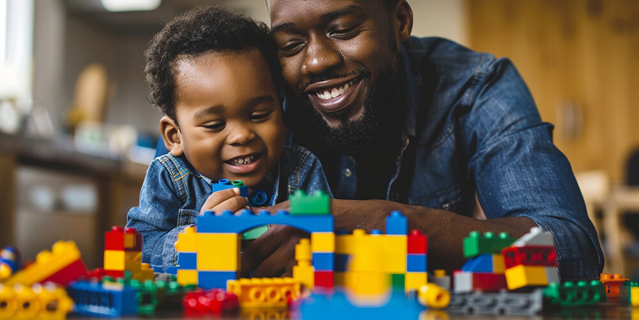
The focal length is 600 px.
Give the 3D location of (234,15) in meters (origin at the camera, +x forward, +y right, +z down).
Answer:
(1.20, -0.17, -0.29)

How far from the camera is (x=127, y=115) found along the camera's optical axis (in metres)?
4.99

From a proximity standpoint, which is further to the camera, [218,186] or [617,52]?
[617,52]

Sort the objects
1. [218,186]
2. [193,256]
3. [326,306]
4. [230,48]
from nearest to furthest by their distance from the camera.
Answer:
[326,306] < [193,256] < [218,186] < [230,48]

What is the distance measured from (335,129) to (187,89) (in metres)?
0.34

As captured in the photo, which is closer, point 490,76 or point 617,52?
point 490,76

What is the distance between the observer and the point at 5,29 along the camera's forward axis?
3.77 metres

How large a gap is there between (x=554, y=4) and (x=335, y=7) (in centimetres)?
436

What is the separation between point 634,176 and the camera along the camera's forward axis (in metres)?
3.97

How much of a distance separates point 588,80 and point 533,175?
415 centimetres

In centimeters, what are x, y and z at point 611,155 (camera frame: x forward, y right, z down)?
(479, 234, -3)

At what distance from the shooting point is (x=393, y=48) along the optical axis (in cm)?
129

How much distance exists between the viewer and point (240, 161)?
1050mm

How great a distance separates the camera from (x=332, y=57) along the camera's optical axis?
116cm

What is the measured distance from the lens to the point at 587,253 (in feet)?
3.35

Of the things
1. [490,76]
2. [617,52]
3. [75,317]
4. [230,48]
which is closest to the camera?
[75,317]

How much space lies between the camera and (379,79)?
1264mm

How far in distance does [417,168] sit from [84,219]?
230 cm

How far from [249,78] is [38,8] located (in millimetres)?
3517

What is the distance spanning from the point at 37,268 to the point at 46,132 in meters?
2.68

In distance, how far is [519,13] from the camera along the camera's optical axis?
4.98 meters

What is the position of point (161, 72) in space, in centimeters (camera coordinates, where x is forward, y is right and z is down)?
(113, -30, -17)

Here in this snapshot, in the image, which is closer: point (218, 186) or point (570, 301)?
point (570, 301)
